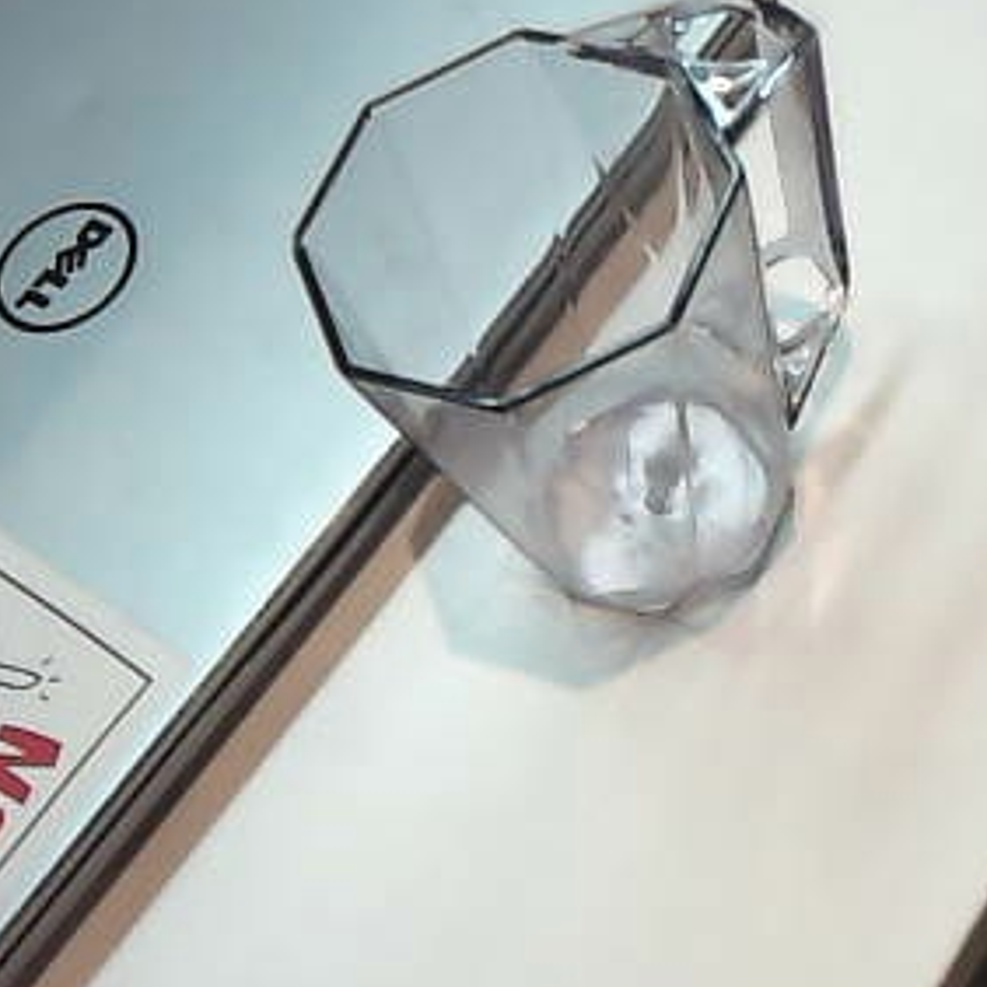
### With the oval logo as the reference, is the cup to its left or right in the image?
Right

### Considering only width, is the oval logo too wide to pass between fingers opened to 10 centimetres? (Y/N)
N

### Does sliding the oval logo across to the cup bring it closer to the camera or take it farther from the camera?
Closer

